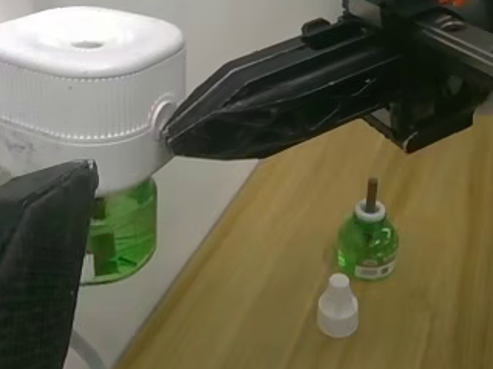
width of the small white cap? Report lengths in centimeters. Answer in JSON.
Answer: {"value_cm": 2.5}
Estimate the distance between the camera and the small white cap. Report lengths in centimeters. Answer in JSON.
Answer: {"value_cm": 38.3}
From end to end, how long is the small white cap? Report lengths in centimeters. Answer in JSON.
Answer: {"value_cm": 4.2}
